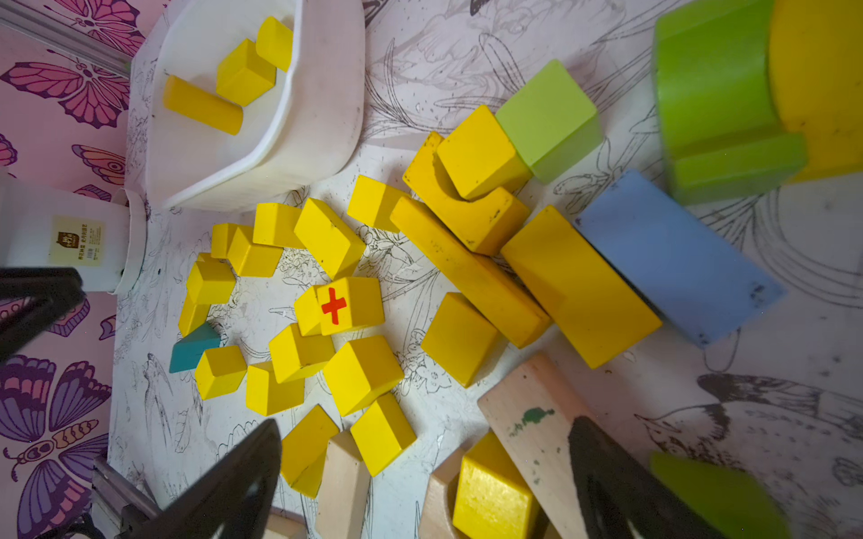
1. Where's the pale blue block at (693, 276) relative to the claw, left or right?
right
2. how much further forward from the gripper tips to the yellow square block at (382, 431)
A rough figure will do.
5 centimetres
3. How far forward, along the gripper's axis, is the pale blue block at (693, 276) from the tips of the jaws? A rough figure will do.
3 centimetres
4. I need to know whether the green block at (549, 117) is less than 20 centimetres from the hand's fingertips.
yes
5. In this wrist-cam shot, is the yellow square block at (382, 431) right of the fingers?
no
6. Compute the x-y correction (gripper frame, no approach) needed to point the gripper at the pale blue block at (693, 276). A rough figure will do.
right 9 centimetres / up 4 centimetres
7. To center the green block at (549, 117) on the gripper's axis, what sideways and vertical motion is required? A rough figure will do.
right 5 centimetres / up 8 centimetres
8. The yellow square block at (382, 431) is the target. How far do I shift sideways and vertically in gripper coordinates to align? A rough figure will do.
left 2 centimetres / down 7 centimetres
